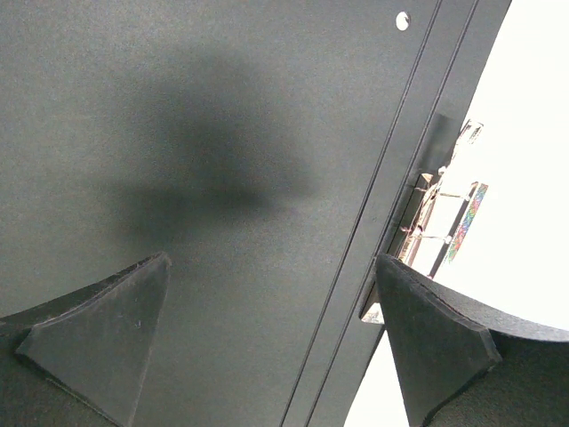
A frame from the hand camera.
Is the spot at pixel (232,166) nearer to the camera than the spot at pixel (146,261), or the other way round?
the spot at pixel (146,261)
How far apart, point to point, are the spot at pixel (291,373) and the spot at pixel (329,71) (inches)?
7.1 inches
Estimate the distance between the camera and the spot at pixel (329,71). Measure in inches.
6.4 inches
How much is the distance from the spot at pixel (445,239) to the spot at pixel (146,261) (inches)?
5.9 inches
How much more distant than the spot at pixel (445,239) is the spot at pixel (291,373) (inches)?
1.4 inches
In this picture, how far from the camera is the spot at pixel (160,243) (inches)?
6.7 inches
